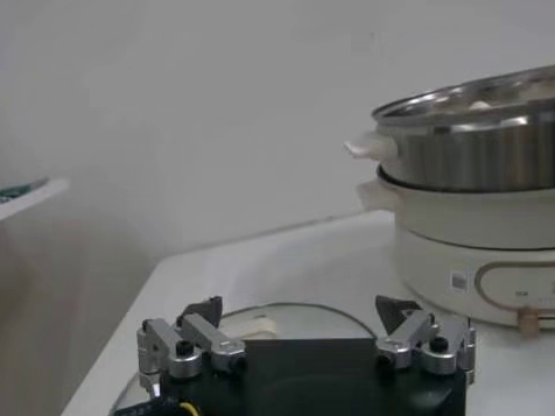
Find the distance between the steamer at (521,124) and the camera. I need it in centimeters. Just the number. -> 29.7
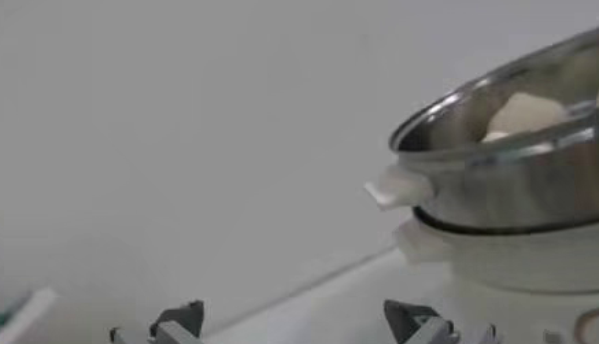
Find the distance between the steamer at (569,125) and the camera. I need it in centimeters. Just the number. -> 28.7
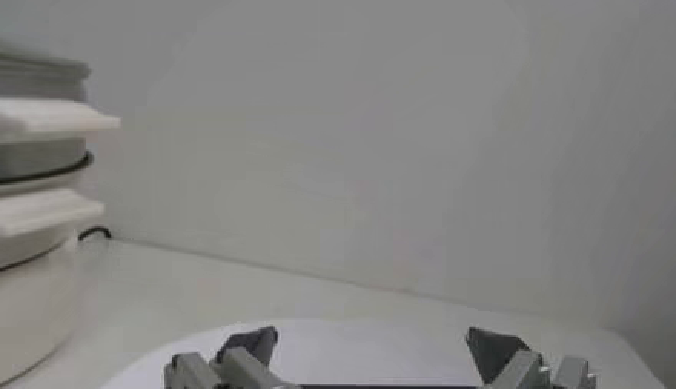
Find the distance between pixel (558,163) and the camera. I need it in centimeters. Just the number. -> 55.3
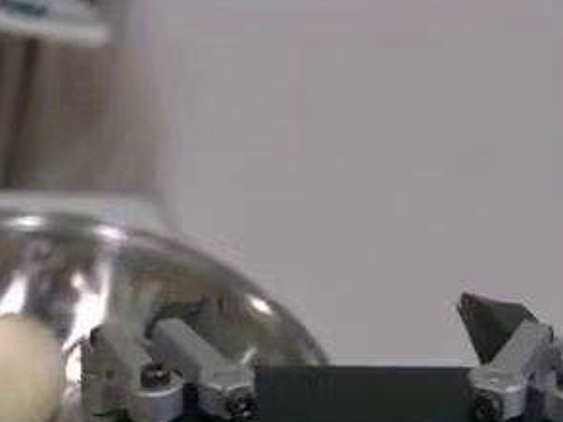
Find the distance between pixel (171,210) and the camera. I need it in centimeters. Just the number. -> 91.6
